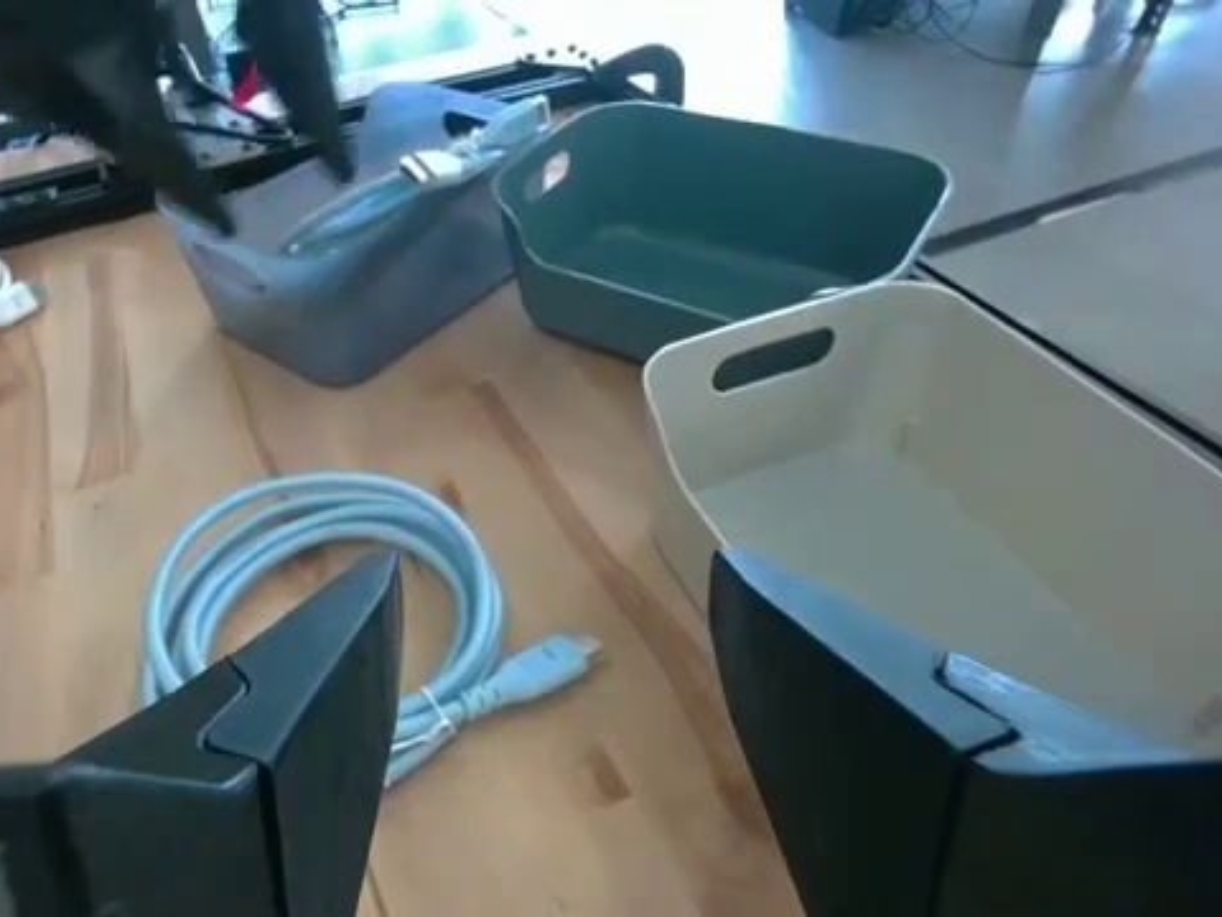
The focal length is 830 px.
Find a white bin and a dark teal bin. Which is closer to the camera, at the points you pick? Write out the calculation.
White bin: at (922, 467), depth ~ 35.6 cm
Dark teal bin: at (691, 217), depth ~ 50.0 cm
Compare the depths: 35.6 < 50.0
Closer to the camera: white bin
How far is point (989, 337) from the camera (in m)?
0.32
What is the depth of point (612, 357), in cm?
44.1
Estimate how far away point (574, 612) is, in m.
0.33
